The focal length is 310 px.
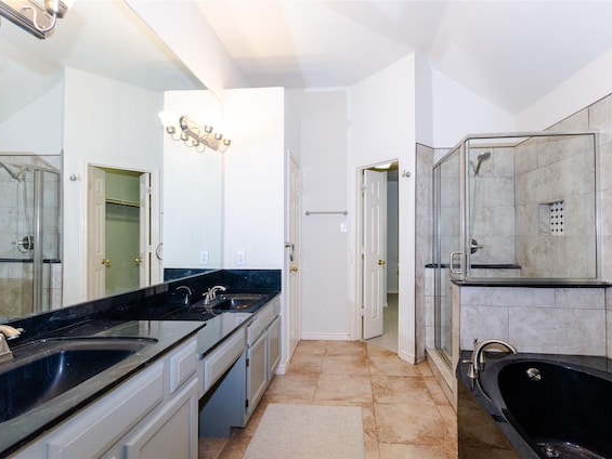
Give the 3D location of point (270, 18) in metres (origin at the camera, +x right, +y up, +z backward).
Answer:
(-0.29, 1.73, -2.59)

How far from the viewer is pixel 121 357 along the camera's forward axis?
1223 mm

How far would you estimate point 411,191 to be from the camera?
3.03m

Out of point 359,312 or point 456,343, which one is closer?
point 456,343

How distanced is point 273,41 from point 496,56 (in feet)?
6.34

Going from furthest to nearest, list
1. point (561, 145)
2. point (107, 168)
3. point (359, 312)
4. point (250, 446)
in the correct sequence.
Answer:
point (359, 312), point (561, 145), point (250, 446), point (107, 168)

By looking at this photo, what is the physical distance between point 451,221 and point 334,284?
1536mm

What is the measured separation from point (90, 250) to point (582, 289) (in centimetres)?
282

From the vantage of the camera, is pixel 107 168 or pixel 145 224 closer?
pixel 107 168

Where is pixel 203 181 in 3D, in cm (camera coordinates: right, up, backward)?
(-84, 40, -260)

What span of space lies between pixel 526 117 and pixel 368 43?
1679 mm

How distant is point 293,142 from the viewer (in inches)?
127

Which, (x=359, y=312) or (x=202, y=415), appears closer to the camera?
(x=202, y=415)

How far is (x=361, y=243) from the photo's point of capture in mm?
3590

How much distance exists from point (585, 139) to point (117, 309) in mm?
3060

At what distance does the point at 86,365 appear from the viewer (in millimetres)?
1195

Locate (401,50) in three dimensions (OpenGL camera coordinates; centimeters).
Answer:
(92, 172, -295)

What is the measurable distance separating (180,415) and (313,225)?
2600 mm

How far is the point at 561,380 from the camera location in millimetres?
1667

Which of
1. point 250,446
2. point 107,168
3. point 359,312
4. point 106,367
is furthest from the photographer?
point 359,312

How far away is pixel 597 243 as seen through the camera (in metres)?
1.97

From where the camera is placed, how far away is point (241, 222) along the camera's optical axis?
2.90 m

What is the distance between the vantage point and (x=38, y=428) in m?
0.71
